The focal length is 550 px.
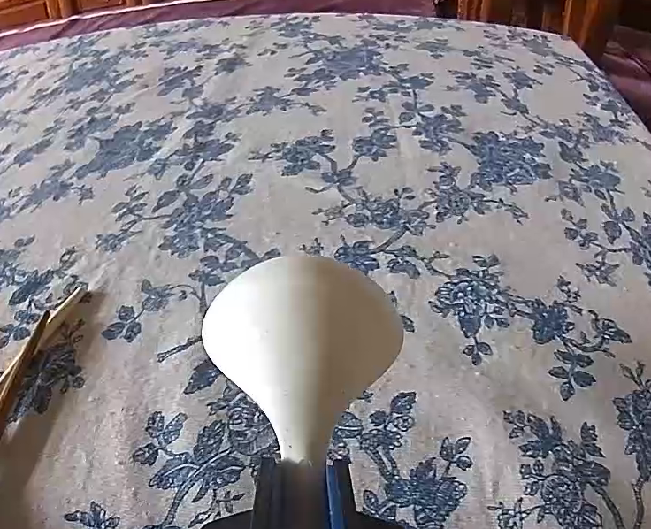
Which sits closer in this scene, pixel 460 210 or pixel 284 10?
pixel 460 210

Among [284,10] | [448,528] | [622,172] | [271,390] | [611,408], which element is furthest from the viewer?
[284,10]

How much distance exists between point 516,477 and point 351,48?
0.386 metres

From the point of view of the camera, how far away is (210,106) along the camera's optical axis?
1.187ft

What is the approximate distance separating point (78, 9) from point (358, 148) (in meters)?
1.174

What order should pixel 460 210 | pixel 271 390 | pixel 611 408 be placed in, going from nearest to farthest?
pixel 271 390
pixel 611 408
pixel 460 210

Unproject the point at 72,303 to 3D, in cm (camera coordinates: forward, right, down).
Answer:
(21.8, -10.9, 1.5)

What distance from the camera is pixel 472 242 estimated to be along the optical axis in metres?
0.245

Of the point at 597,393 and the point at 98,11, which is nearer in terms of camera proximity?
the point at 597,393

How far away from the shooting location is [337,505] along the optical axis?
9.7cm

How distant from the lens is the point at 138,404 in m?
0.182

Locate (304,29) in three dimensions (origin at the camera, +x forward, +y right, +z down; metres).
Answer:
(0.491, -0.018, -0.227)

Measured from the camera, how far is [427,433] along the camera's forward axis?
172 millimetres

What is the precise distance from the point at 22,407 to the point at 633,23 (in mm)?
1284

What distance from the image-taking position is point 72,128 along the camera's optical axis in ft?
1.165

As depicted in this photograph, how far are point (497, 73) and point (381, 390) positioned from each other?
0.320 meters

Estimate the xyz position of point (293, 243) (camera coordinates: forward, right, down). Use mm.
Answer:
(245, -14, -9)

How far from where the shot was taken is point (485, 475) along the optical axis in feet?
0.521

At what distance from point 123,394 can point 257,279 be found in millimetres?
79

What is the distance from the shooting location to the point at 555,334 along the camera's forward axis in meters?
0.203

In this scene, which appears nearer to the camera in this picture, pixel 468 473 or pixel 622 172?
pixel 468 473

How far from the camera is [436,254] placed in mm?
238

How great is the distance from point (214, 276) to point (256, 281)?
88mm
